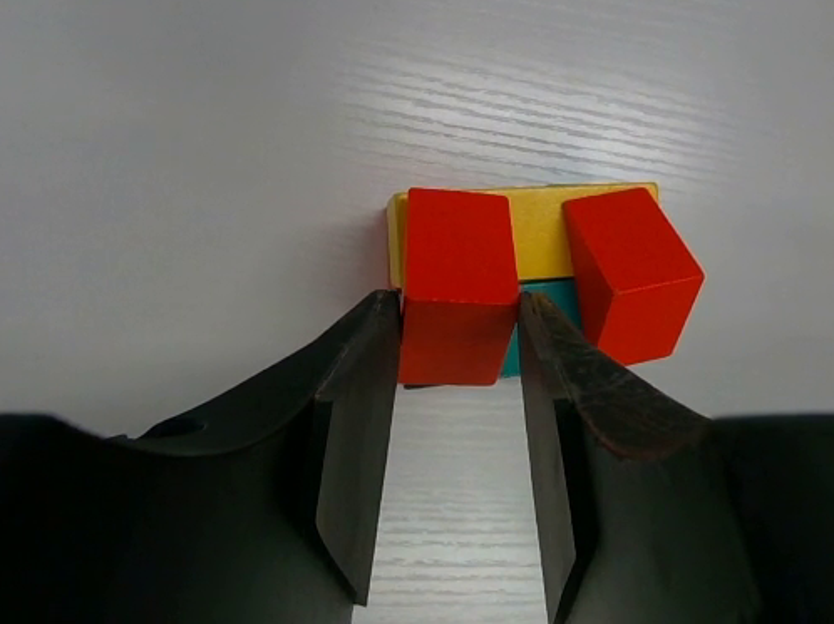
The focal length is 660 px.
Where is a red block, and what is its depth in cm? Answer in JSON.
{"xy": [638, 276], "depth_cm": 16.1}
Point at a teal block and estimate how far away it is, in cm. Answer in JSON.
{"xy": [561, 288], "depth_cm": 17.9}
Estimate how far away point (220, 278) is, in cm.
20.2
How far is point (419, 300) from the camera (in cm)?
14.2
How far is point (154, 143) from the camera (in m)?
0.199
